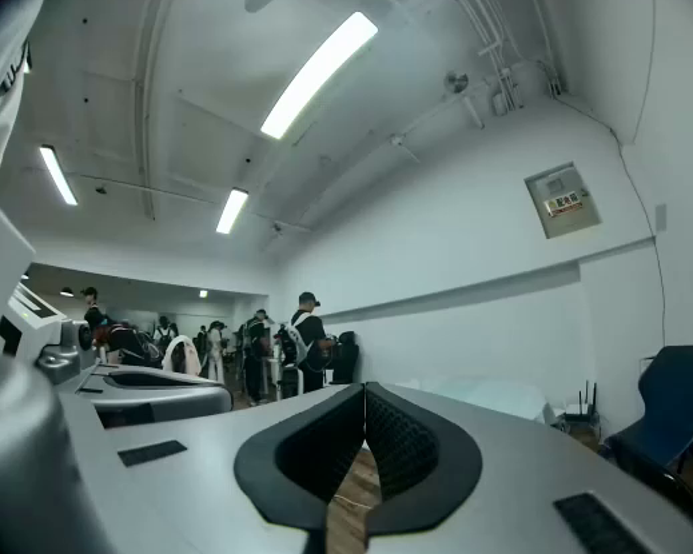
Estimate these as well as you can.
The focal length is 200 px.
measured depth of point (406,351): 7 feet
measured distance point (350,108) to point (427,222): 5 feet
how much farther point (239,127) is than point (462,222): 1 foot
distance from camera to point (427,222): 6 feet
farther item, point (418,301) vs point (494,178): point (418,301)
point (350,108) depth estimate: 6 feet
